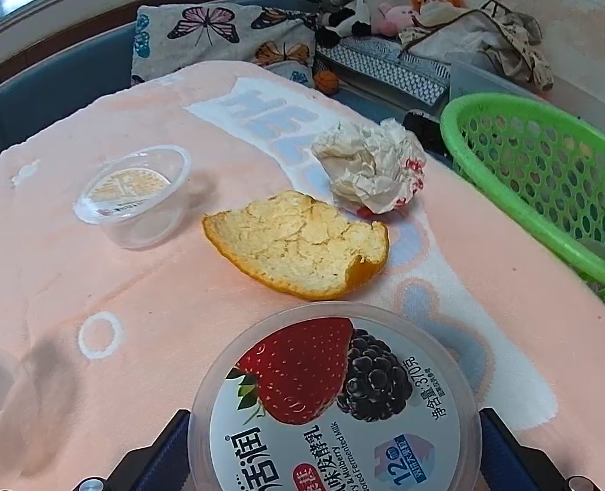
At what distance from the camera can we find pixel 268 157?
0.815ft

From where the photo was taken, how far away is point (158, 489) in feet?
0.235

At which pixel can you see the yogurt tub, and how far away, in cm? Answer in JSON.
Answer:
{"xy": [334, 444], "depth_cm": 8.6}

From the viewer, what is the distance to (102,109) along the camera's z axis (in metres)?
0.375

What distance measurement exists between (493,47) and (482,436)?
992 mm

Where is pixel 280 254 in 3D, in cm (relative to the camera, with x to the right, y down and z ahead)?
(-1.0, 0.4, 16.0)

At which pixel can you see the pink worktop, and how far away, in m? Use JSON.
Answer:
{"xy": [41, 291], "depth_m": 0.170}

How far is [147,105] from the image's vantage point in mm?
357

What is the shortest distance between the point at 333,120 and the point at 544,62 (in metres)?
0.786

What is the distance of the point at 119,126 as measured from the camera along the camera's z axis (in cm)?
32.6

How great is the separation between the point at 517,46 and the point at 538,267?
0.841 meters

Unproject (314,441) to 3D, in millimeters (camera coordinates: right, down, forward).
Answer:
(3, 52, 87)

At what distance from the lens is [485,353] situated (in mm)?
133

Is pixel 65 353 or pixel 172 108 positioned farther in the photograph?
pixel 172 108

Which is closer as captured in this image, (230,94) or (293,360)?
(293,360)

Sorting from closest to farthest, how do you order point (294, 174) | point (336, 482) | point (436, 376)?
point (336, 482) → point (436, 376) → point (294, 174)

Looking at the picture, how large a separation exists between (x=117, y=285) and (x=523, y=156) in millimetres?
412

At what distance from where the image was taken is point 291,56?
106.5 cm

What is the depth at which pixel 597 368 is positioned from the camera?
121 millimetres
